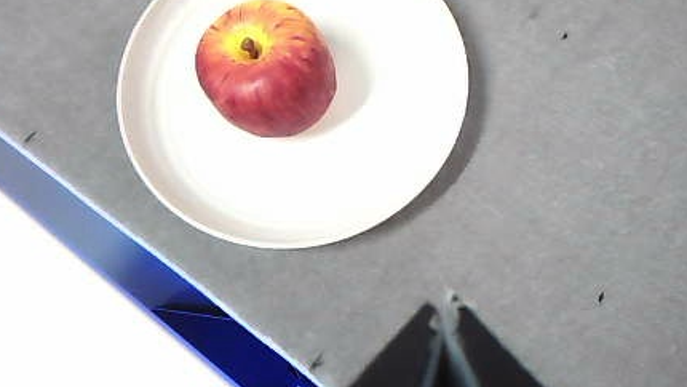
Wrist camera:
(1) What's the actual width across the apple?
Solution: Side to side, the width of the apple is about 2.6 inches.
(2) Depth estimate for the apple, please.
Solution: Measured from the camera, the apple is 14.6 inches away.
(3) How far does the plate @ [320, 186] sit from the apple @ [264, 61]?
Solution: The apple @ [264, 61] and the plate @ [320, 186] are 3.2 inches apart.
(4) how far away is the plate @ [320, 186] from the camera in this shot
Solution: From the viewpoint of this photo, the plate @ [320, 186] is 16.5 inches away.
